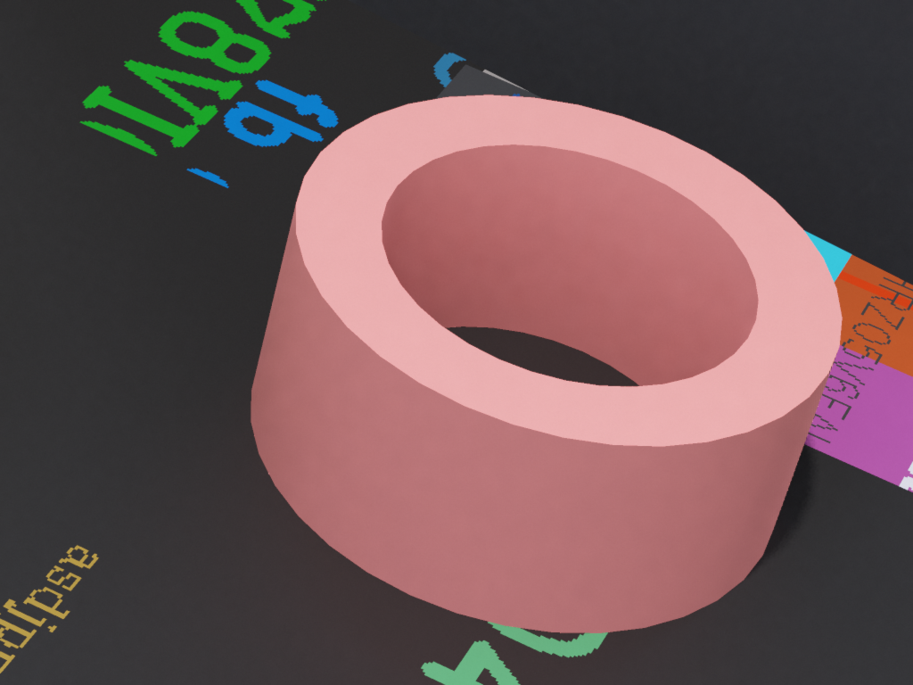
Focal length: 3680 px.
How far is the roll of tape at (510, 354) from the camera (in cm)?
71.3
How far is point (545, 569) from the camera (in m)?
0.698
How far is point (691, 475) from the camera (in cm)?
69.1
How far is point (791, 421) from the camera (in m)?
0.703
